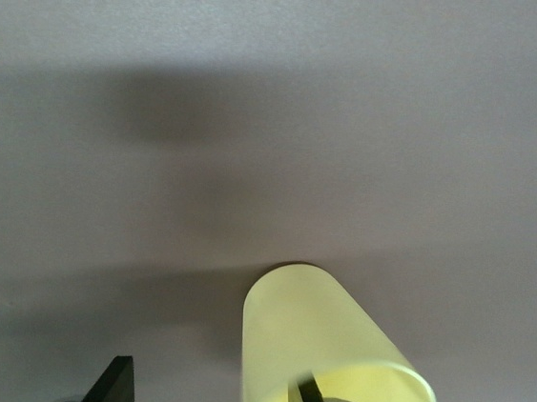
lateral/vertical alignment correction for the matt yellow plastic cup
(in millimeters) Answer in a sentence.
Before approaching the matt yellow plastic cup, the arm must first move 39 millimetres right and 25 millimetres up.
